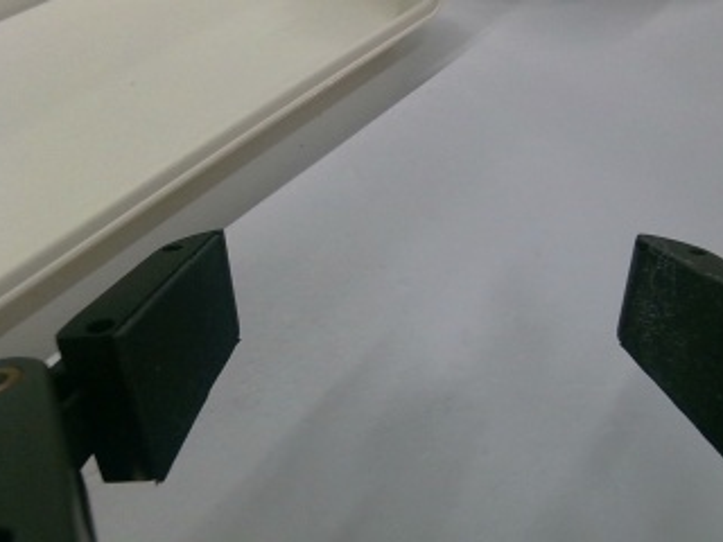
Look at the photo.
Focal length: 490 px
Of the spot at (645, 177) and the spot at (394, 506), the camera is closer to the spot at (394, 506).
The spot at (667, 231) lies at a distance from the spot at (516, 141) of about 0.06 meters.
From where the picture was taken, the spot at (516, 141) is about 0.19 meters away.
Straight-line distance, the spot at (595, 186) to the spot at (699, 48): 0.11 meters.
